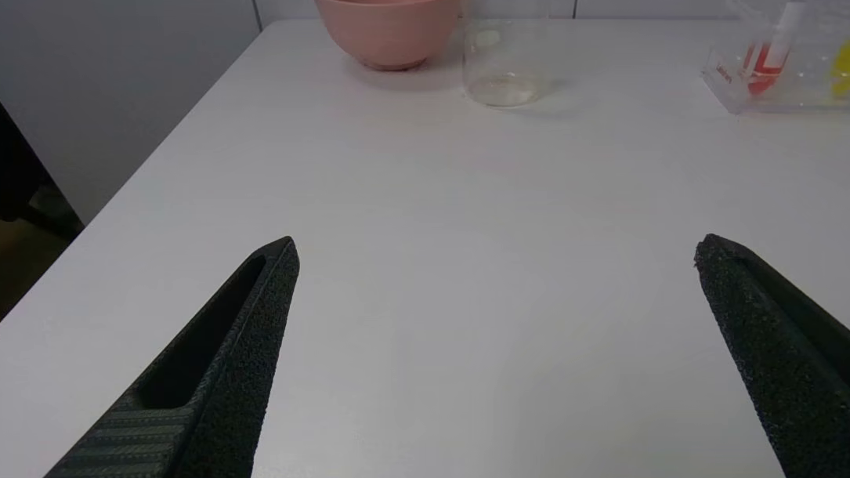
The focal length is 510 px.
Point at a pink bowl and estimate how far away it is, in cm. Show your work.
Position in the image: (389, 26)
Edge pixels: (327, 30), (452, 30)
Size in the image = 452 - 327 = 125 px
Actual size ≈ 12.0 cm
Distance = focal length · actual size / size in the image = 510 · 12.0 / 125 = 49.0 cm
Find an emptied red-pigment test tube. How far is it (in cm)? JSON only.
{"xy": [765, 59], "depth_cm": 42.4}
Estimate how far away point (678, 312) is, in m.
0.281
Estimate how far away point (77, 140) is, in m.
0.794
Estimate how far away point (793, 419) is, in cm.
8.3
